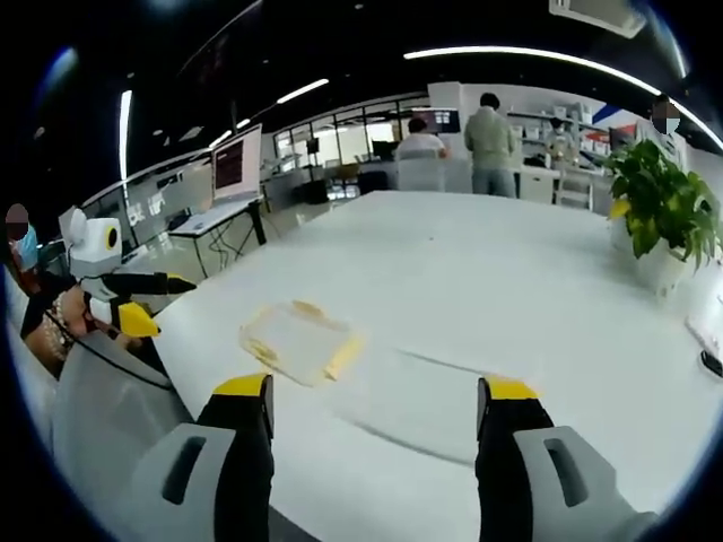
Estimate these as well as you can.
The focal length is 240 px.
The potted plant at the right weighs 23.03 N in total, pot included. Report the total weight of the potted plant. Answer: The potted plant weighs 23.03 N in total.
Relative to the container at pixel x=295, y=341, how far back does the surface at x=478, y=92 sit? (Unit: centimetres) A rough figure will do. Answer in JSON. Answer: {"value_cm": 316}
depth from camera for the monitor at pixel x=237, y=164
(Unit: centimetres) A rough figure will do. Answer in JSON. Answer: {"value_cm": 70}
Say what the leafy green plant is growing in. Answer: a white pot
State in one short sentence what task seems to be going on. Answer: A gripper with yellow-tipped jaws is being held over a white table, but the exact task isn't clear.
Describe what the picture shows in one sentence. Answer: A fisheye view from a gripper with black and yellow jaws shows a big white table with a taped outline and a leafy potted plant, in an office with several people around.
